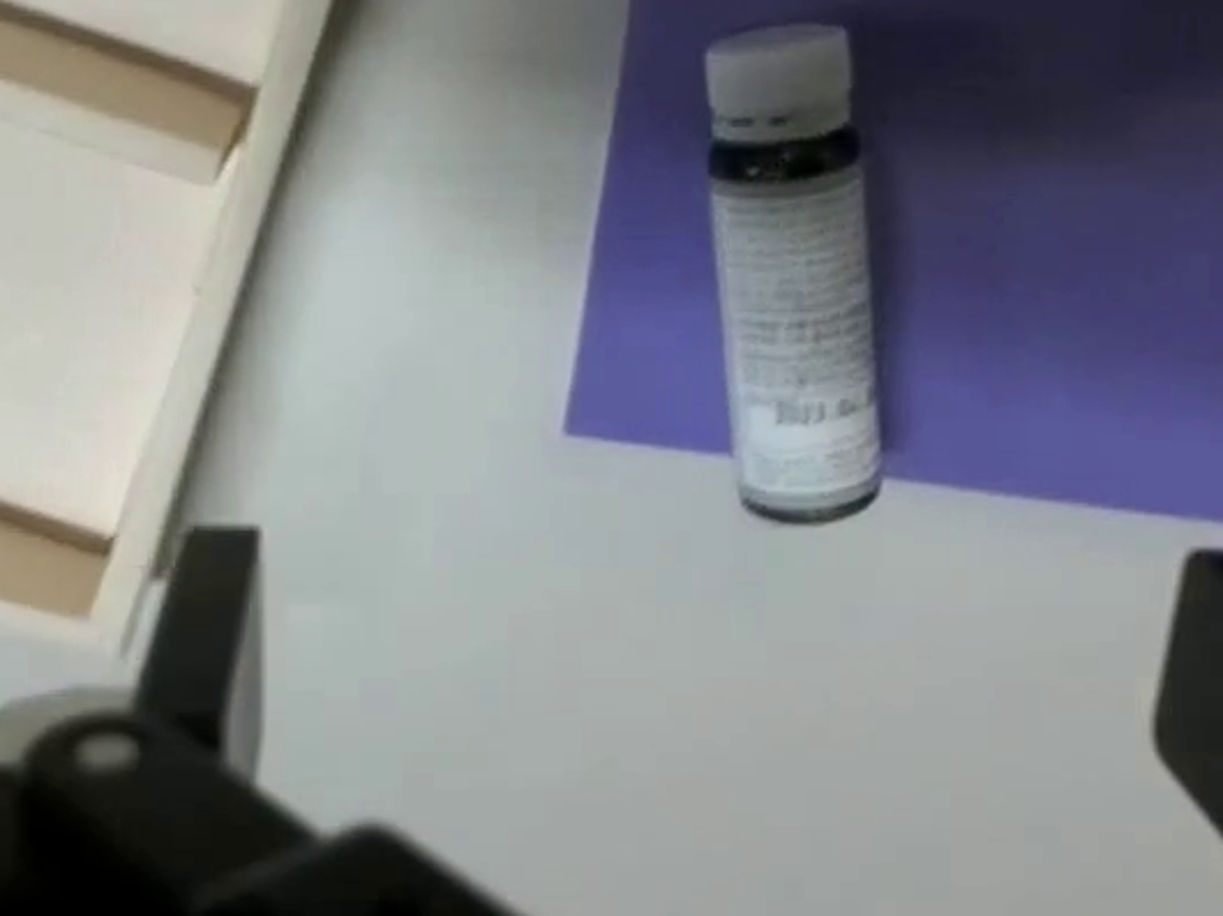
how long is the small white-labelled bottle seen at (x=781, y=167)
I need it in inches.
It's about 3.2 in long.
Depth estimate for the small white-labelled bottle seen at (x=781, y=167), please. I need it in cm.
Roughly 26.0 cm.
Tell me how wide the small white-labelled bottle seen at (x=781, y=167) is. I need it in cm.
roughly 2.3 cm
